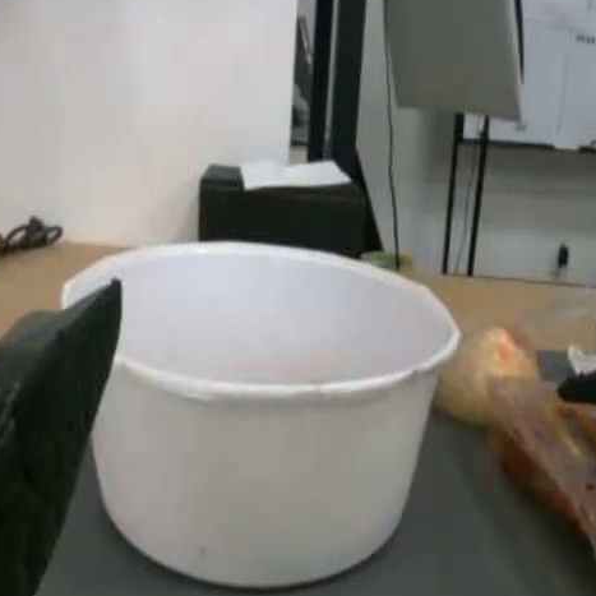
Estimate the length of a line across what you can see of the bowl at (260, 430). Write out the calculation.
Real span ≈ 21.0 cm
Opposite edges: (260, 245), (260, 587)
Span in pixels = 587 − 245 = 342 px
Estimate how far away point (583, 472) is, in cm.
33.8
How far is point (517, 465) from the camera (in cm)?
39.5
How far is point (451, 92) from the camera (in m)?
1.857
